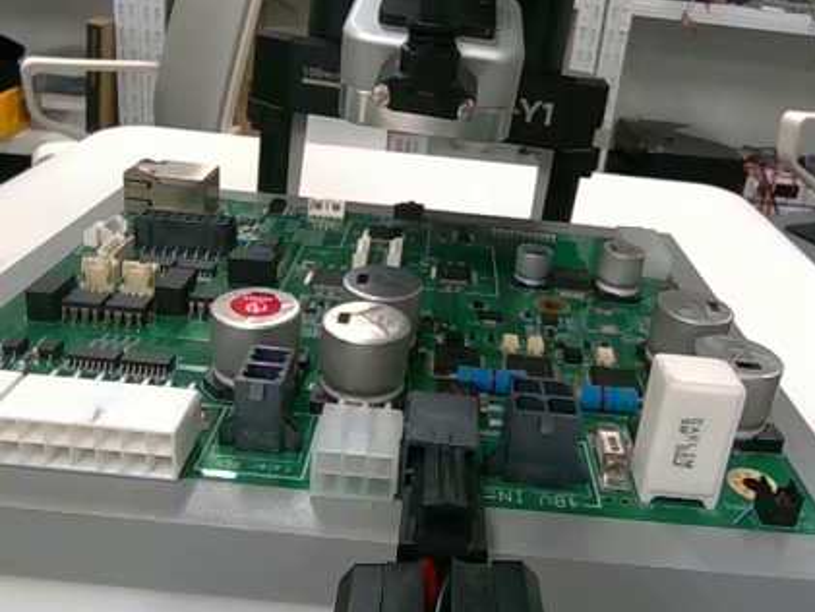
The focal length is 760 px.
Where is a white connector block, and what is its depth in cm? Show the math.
Position in the image: (347, 450)
Endpoints: (351, 498), (360, 407)
Apparent span = sqrt((360 - 351)^2 + (498 - 407)^2) = 91 px
Real span ≈ 1.6 cm
Distance = focal length * real span / apparent span = 760 * 1.6 / 91 = 13.4 cm
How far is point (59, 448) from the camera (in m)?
0.13
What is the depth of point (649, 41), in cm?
274.5
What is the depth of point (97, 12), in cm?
263.5
